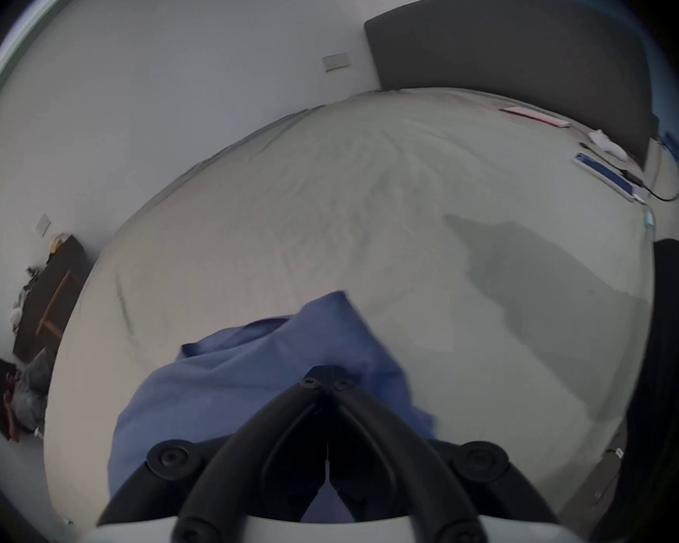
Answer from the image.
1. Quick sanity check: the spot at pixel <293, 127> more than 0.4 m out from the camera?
Yes.
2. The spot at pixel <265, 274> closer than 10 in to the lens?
Yes.
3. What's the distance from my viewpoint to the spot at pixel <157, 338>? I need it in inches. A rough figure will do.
Around 8 in.
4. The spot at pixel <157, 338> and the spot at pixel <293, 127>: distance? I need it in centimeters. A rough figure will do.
Looks like 85 cm.
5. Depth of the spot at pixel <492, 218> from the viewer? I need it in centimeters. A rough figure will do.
Close to 19 cm.
